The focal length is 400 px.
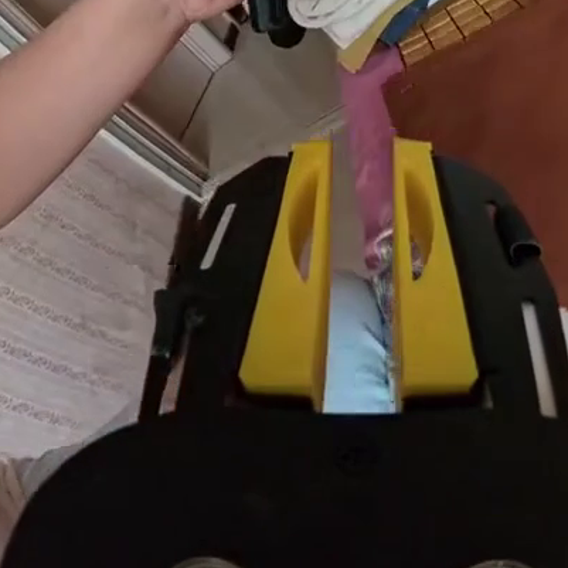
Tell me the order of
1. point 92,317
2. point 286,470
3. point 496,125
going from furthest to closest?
point 92,317, point 496,125, point 286,470

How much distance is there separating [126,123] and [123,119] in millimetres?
21

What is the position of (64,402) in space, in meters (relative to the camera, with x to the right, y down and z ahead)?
(-0.608, 0.366, 1.054)

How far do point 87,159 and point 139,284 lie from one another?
1.468 feet

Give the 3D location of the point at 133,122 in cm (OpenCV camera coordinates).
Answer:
(-59.6, -57.1, 139.5)

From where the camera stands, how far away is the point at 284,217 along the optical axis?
0.09 metres

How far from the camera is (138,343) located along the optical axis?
1.29 metres

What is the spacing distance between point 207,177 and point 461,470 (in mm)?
1730

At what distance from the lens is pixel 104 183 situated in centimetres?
128.6

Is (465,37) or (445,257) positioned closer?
(445,257)

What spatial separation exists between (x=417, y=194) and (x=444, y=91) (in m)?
0.33

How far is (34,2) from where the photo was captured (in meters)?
1.32

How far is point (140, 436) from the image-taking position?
6.0 centimetres

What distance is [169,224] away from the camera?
4.909 feet

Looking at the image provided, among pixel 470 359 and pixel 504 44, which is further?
pixel 504 44

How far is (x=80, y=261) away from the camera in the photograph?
1.17 metres

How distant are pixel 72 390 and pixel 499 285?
1.24 m

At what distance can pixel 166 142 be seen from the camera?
59.61 inches

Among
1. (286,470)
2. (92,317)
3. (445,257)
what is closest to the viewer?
(286,470)

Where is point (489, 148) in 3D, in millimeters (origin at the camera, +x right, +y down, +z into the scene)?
(178, -110, 297)

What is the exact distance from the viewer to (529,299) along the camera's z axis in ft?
0.23

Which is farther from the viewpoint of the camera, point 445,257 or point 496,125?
point 496,125

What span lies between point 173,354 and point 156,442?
1.9 cm
